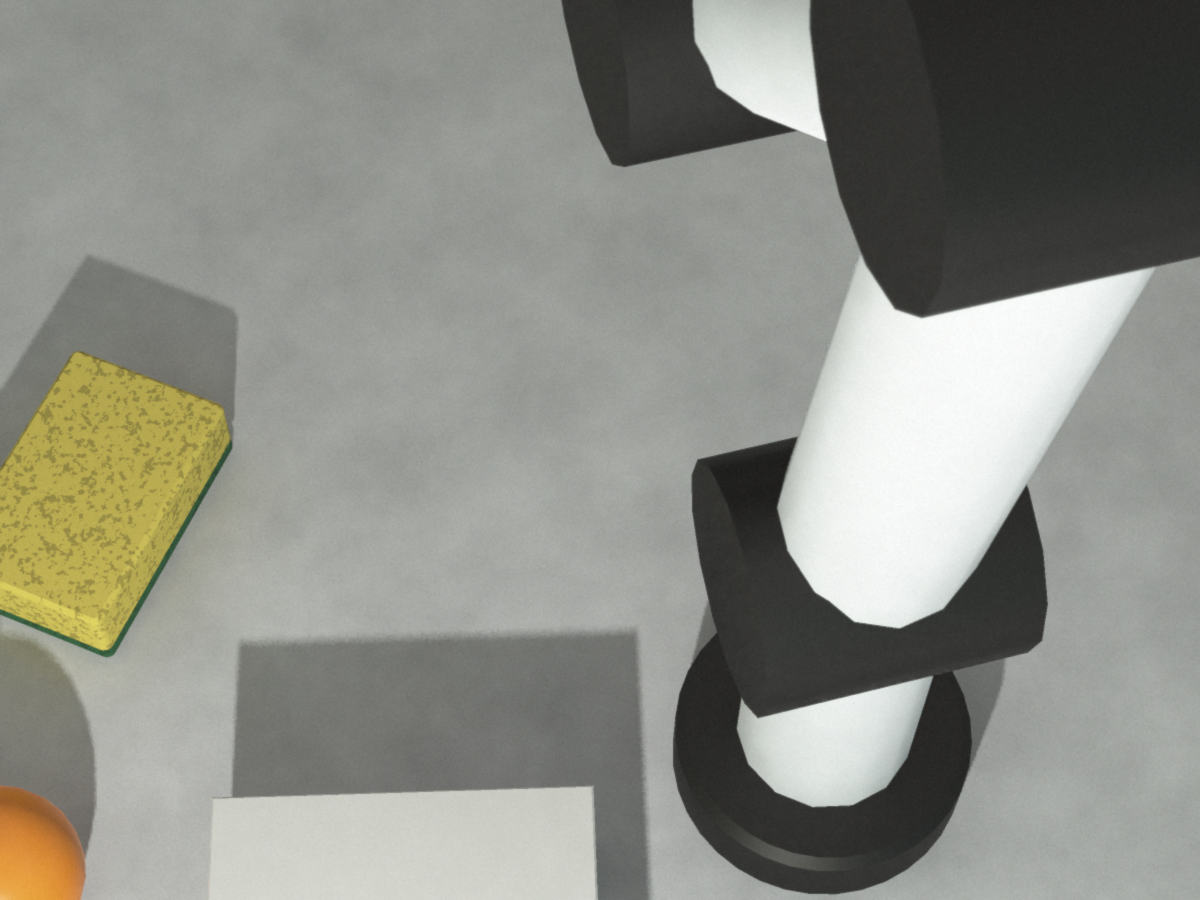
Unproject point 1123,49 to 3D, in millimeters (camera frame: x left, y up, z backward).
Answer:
(-103, 79, -477)

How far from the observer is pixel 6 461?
100.7cm

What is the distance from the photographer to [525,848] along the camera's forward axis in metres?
0.905

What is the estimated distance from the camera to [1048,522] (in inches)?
40.80

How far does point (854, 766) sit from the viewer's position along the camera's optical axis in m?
0.900

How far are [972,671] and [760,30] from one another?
1.505 feet

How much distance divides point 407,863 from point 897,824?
7.45 inches

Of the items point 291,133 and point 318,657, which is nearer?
point 318,657

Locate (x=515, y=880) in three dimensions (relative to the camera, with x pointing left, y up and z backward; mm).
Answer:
(31, -160, -899)

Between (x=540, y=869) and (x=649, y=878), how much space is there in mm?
71

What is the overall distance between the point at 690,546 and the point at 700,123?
386 millimetres

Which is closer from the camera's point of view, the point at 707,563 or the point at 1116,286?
the point at 1116,286

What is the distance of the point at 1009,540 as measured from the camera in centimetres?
78.5

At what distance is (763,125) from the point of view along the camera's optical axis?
67.9 centimetres

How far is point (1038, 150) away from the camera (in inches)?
18.85

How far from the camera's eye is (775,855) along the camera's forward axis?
927 millimetres

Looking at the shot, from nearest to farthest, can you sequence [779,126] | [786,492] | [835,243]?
[779,126]
[786,492]
[835,243]
